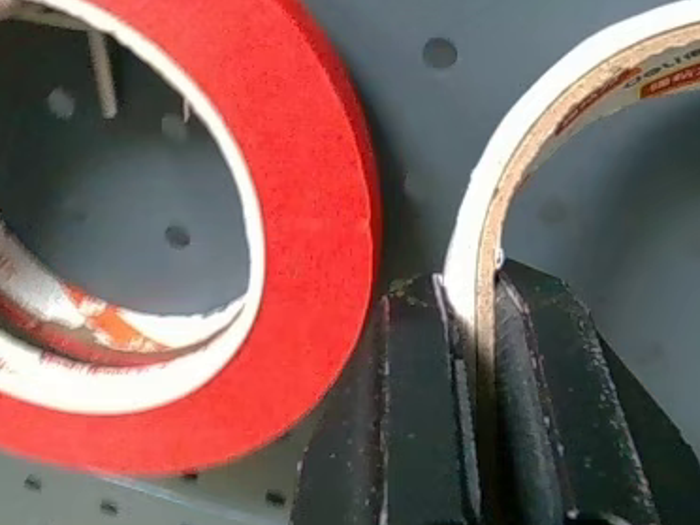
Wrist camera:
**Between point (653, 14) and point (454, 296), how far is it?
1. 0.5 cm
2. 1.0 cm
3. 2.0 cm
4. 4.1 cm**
4

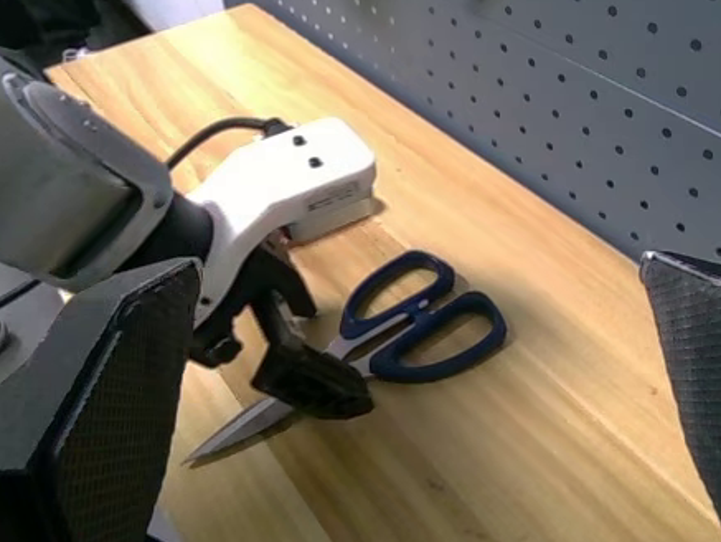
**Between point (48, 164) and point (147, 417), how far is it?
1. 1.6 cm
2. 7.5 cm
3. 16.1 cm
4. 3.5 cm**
3

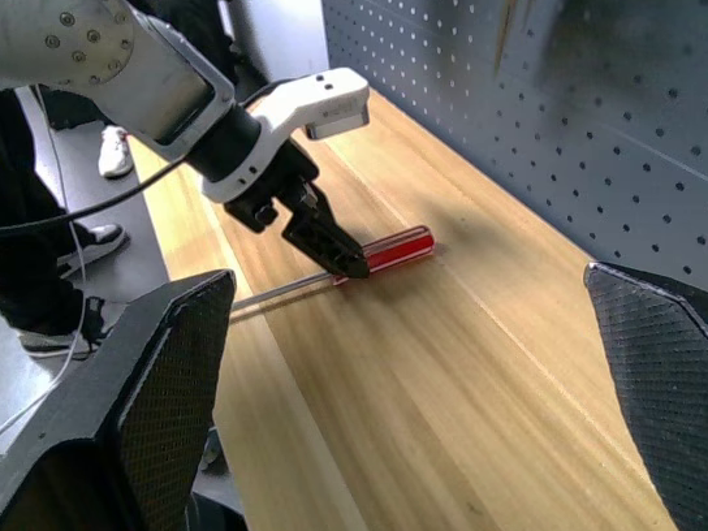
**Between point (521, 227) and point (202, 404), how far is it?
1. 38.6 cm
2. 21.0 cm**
1

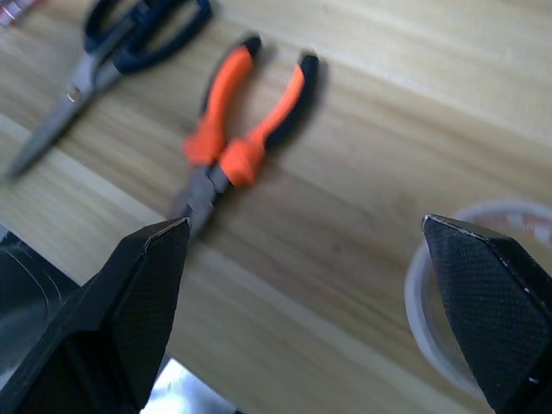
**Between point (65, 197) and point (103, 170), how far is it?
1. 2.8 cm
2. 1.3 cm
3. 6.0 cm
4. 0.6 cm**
1

